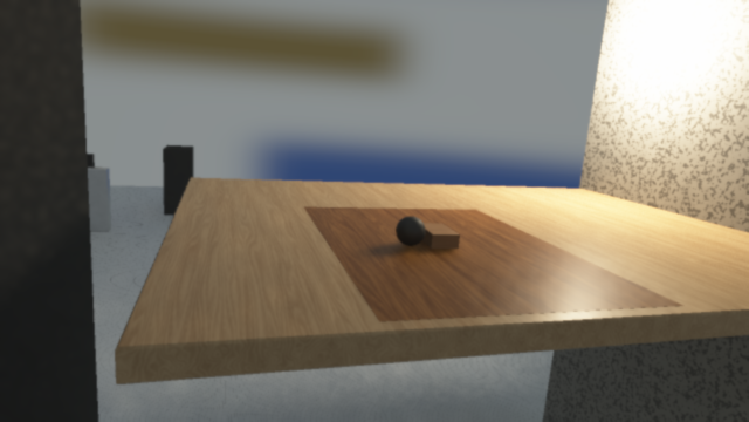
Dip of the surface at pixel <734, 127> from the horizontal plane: 90°
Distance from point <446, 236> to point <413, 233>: 4.8 cm
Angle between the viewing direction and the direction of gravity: 78°
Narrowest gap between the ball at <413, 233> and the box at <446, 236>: 0.5 cm
